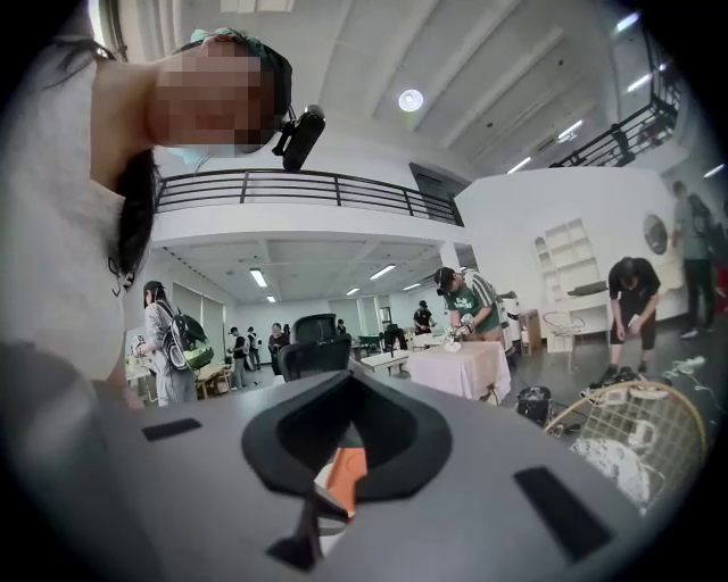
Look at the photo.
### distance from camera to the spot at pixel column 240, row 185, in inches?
~80.4 inches.

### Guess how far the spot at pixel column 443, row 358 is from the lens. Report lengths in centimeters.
~117.5 centimeters.

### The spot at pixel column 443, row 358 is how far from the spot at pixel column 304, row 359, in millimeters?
~997 millimeters.

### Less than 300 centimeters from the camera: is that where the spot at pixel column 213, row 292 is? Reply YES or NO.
NO.

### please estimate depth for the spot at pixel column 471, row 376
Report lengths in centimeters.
~97.6 centimeters.

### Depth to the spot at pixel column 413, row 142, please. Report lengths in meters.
~3.546 meters.

